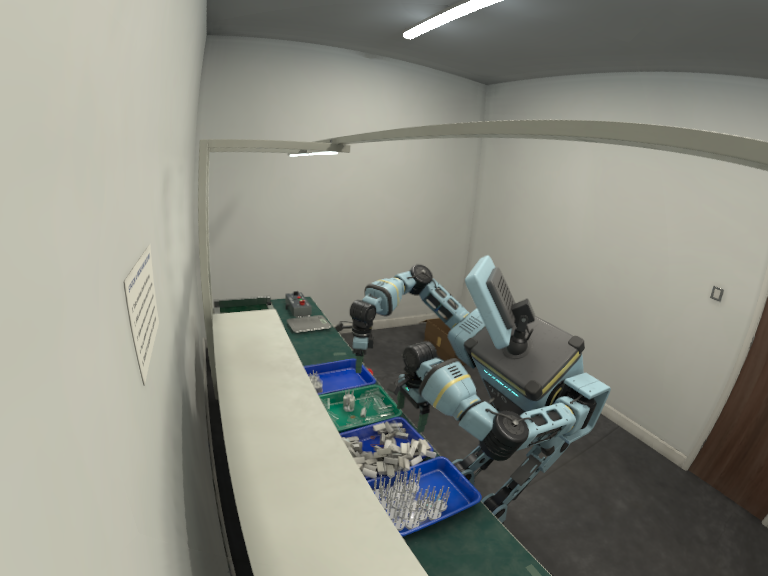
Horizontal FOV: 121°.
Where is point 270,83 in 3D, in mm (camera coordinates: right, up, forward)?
(-924, 1665, 2535)

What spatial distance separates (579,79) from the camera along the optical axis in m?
2.395

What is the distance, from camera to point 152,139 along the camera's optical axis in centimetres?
72.8

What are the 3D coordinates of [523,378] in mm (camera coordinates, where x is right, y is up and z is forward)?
(411, -266, 993)

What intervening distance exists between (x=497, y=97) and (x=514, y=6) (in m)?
1.854

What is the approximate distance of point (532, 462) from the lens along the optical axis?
4.099 feet

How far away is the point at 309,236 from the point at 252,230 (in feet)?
1.682

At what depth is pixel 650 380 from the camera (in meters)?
2.116

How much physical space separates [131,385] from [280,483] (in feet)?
1.104

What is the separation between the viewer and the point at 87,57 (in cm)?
25.2

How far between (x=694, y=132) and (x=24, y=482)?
0.680 metres

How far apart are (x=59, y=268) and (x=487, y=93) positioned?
404.0cm

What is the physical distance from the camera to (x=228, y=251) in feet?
9.373

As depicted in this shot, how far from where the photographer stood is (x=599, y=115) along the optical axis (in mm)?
2310

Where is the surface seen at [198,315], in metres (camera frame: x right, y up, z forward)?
(-1.498, -0.222, 2.666)

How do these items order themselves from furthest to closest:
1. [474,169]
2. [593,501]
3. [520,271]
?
[474,169], [520,271], [593,501]

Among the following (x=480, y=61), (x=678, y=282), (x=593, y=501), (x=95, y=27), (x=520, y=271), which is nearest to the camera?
(x=95, y=27)

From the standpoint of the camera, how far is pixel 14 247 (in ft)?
0.556

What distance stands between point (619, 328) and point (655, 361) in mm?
399

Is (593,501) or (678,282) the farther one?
(678,282)

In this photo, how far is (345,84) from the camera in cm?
280.5

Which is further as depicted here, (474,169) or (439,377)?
(474,169)
